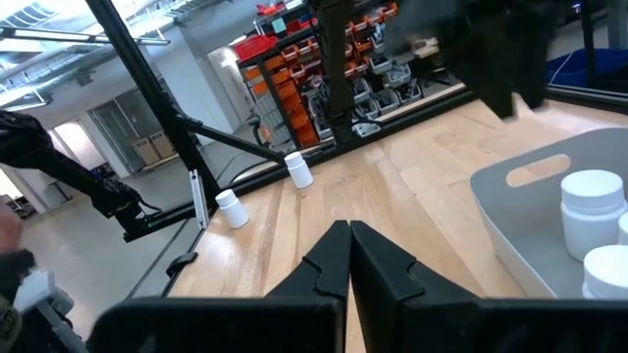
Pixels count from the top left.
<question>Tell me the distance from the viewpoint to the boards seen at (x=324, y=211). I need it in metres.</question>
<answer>~0.548 m</answer>
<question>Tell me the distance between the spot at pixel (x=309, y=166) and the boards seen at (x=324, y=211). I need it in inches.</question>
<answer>~10.1 in</answer>
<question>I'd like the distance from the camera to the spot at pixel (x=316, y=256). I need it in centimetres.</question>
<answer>~7.5 cm</answer>
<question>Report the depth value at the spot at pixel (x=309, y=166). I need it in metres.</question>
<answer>~0.787 m</answer>
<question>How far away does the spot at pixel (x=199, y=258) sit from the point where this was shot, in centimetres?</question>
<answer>~58.8 cm</answer>
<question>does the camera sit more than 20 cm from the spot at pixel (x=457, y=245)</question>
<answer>Yes</answer>
